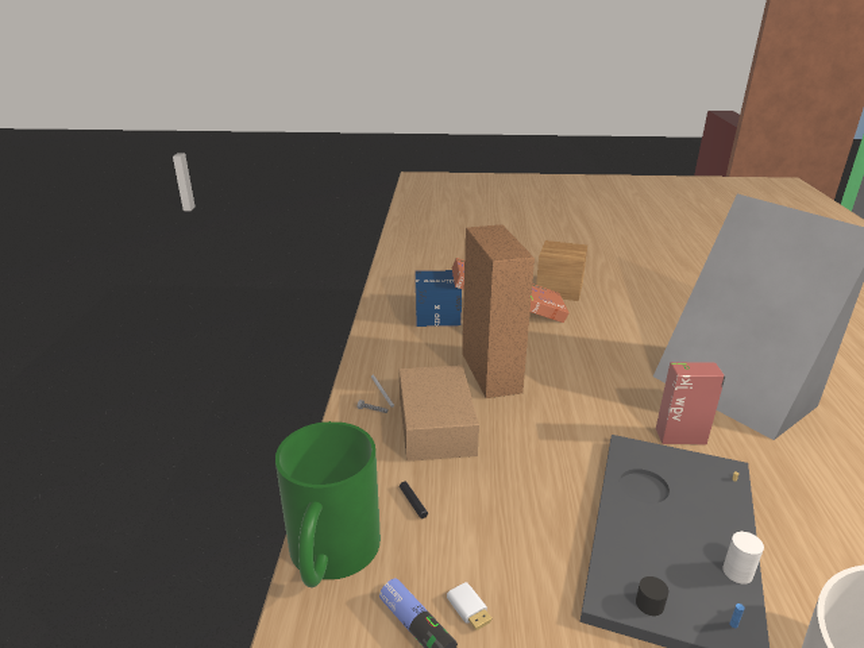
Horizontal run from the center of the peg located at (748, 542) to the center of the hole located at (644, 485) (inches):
4.0
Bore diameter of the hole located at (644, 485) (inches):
1.7
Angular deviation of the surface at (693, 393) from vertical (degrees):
0
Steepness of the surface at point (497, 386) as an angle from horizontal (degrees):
90
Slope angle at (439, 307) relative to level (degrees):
90
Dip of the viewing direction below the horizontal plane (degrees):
29
